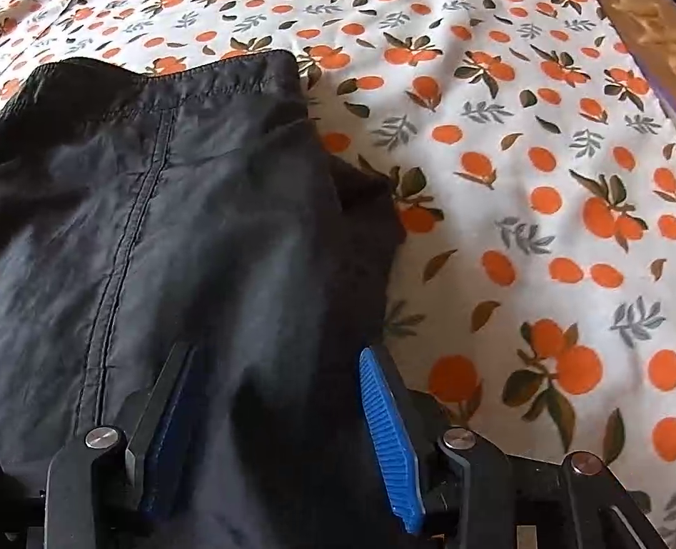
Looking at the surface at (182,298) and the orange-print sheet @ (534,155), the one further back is the orange-print sheet @ (534,155).
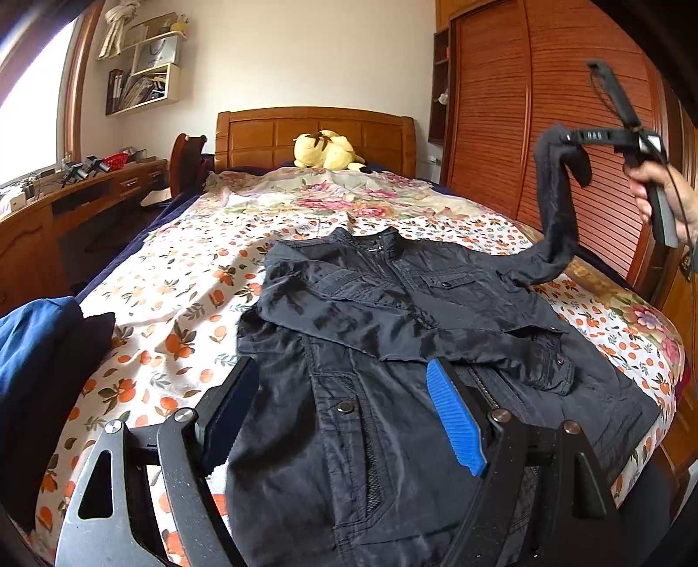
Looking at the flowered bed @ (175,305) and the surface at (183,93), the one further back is the surface at (183,93).
